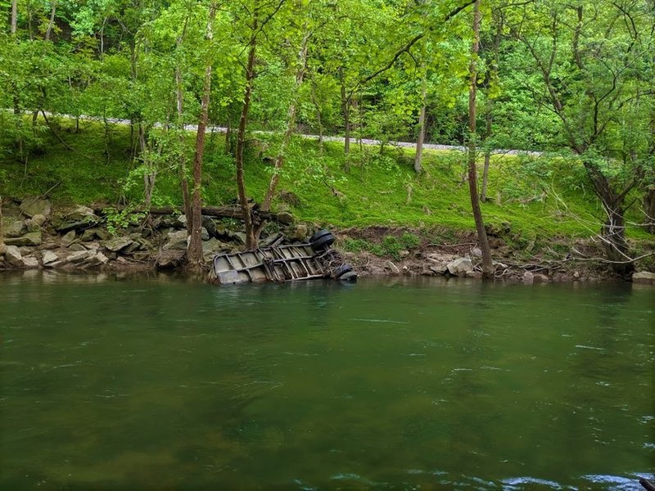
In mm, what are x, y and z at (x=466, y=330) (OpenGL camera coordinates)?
(2697, -1647, -10289)

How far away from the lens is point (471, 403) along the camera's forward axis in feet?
19.5

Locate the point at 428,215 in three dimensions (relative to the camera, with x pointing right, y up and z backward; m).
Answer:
(4.98, 1.47, -26.09)

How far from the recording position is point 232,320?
10.6 meters

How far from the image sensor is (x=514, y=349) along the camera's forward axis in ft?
28.7

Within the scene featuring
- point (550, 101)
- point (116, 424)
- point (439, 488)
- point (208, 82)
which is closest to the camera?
point (439, 488)

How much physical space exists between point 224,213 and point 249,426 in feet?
56.8

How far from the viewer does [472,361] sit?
25.7 ft

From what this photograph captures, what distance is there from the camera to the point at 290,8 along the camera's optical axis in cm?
612

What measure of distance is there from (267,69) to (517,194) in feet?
36.2

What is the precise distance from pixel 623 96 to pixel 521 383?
17411 millimetres

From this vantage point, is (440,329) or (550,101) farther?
(550,101)

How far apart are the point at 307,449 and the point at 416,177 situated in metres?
26.3

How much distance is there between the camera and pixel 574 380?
23.1 ft

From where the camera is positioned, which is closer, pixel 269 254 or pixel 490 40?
pixel 269 254

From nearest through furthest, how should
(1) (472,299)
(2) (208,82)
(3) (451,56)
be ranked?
(3) (451,56)
(1) (472,299)
(2) (208,82)

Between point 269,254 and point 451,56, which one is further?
point 269,254

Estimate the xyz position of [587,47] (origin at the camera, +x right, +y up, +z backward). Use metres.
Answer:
(9.89, 7.52, -20.14)

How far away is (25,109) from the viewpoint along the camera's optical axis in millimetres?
22359

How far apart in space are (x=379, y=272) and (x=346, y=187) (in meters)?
7.24

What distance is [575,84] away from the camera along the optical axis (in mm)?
20516

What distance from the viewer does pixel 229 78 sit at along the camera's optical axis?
69.8 feet

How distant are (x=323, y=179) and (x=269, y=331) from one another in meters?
15.1
